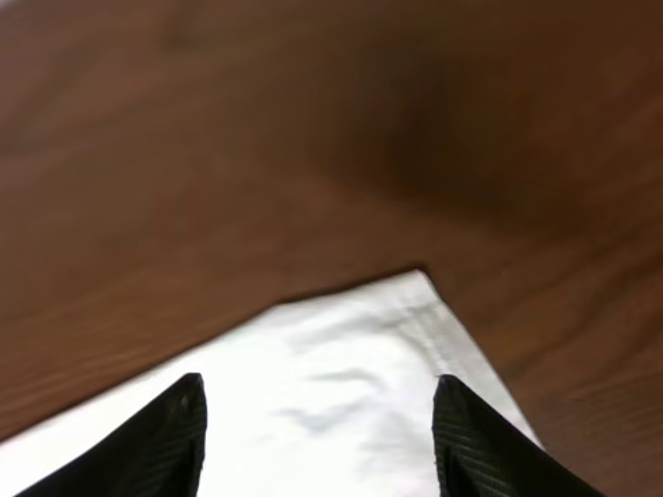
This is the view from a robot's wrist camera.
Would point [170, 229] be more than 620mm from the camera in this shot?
No

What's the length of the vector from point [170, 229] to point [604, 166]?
226mm

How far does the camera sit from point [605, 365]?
201mm

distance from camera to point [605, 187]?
209mm

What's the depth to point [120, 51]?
277mm

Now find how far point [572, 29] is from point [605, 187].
81mm

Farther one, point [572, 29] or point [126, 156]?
Point [126, 156]

